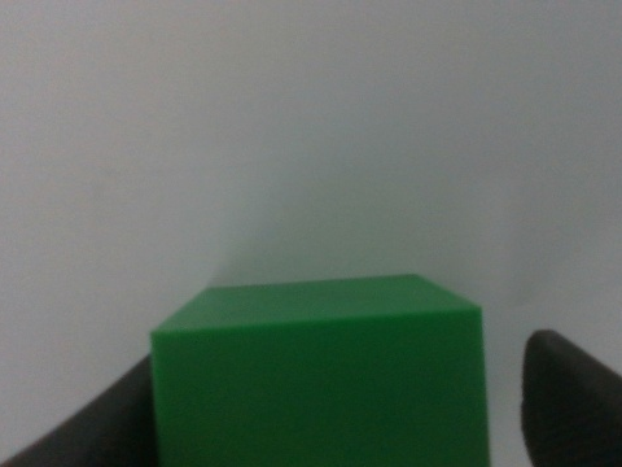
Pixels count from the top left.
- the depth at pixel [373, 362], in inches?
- 3.7in
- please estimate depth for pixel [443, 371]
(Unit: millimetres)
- 96mm
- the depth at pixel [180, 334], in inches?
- 3.6in
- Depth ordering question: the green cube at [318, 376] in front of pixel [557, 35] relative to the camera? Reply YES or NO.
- YES
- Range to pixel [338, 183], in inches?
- 5.6in
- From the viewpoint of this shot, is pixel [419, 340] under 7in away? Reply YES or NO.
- YES
